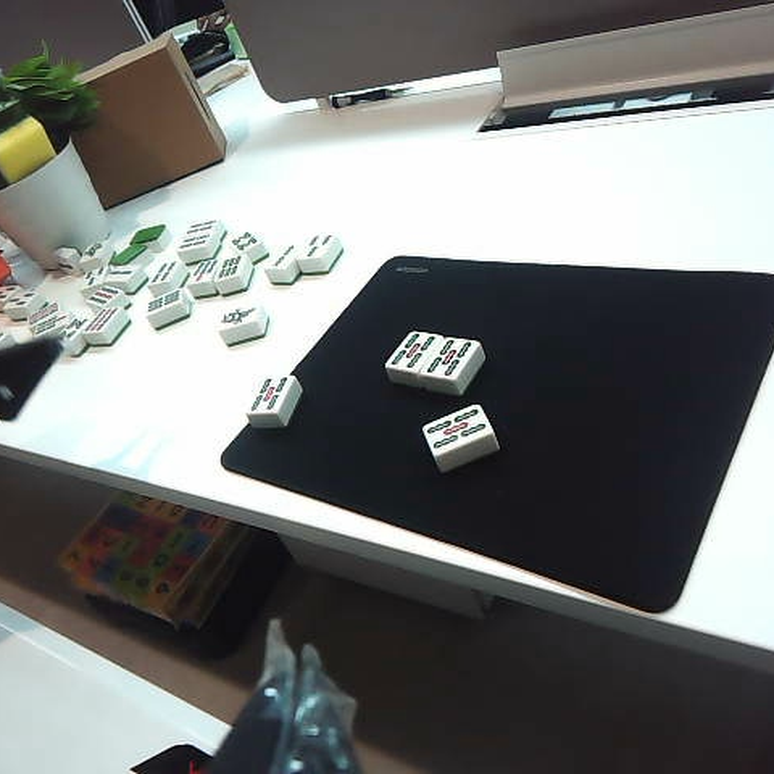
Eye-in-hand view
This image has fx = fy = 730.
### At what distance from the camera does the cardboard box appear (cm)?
roughly 108.5 cm

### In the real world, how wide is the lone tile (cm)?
roughly 3.6 cm

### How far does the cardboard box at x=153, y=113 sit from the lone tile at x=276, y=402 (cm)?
roughly 68.3 cm

